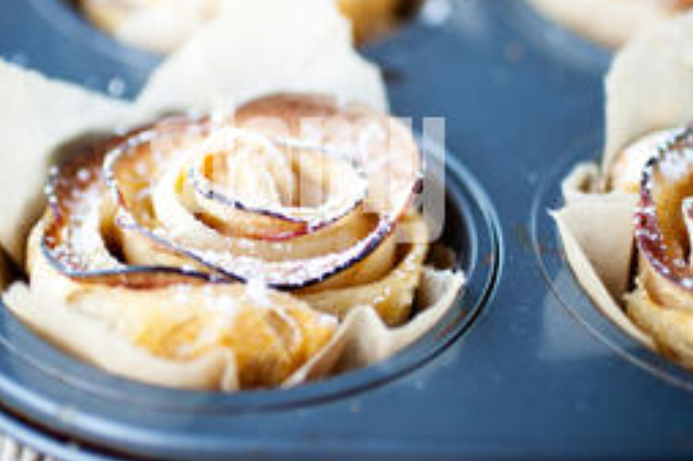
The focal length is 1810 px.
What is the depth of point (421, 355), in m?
0.28
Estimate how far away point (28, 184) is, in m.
0.31
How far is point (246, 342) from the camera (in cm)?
28.2
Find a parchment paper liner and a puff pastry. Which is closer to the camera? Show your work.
Parchment paper liner: at (181, 83), depth: about 33.4 cm
Puff pastry: at (238, 233), depth: about 29.8 cm
Comparison: 29.8 < 33.4
Closer: puff pastry
